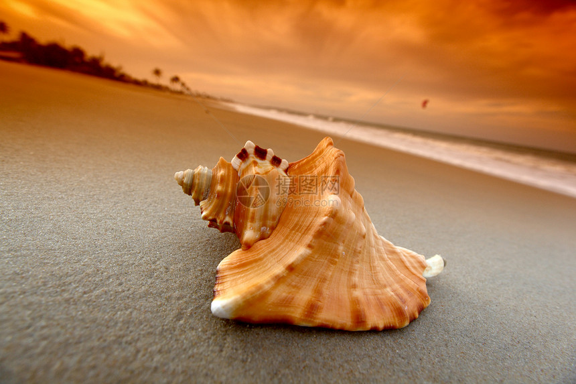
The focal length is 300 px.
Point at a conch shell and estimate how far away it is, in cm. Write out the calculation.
Pixel: (305, 244)
Opposite edges: (182, 171), (417, 316)
Apparent size = √((417 − 182)² + (316 − 171)²) = 276 px
Actual size ≈ 13.5 cm
Distance = focal length × actual size ÷ apparent size = 300 × 13.5 ÷ 276 = 14.7 cm
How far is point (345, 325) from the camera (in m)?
0.132
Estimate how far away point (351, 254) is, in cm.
14.6
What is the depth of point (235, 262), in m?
0.143
